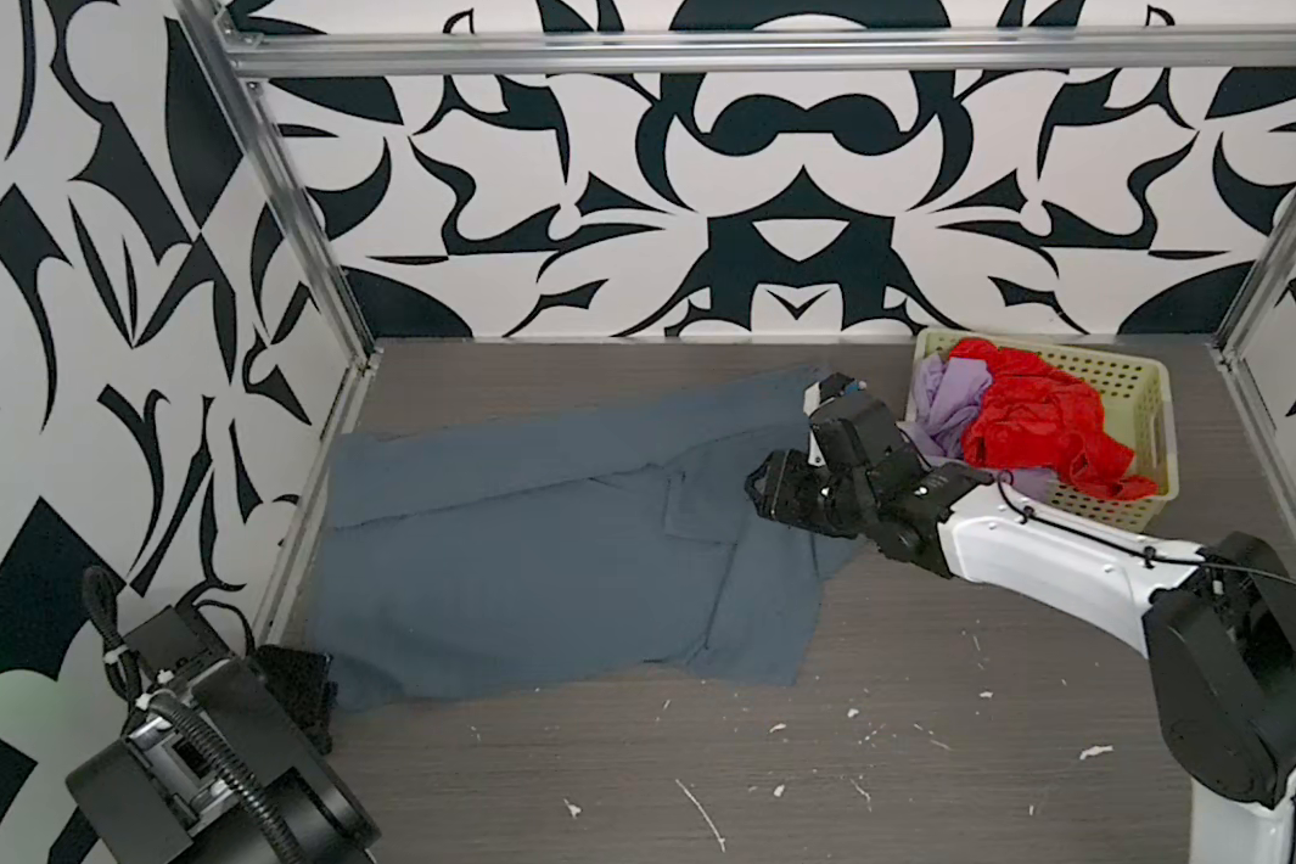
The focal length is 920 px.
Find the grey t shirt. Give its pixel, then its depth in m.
(624, 525), 1.051 m
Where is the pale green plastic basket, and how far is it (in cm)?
(1135, 394), 114.0 cm
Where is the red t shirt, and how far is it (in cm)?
(1032, 416), 100.3 cm
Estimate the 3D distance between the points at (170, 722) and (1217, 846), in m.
0.633
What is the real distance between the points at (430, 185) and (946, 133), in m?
0.607
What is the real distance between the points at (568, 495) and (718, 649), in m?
0.265
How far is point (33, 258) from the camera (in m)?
0.726
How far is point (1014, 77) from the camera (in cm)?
100.1
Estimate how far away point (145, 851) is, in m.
0.441
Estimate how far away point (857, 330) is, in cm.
127.4
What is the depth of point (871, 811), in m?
0.852
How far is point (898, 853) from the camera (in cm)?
83.5
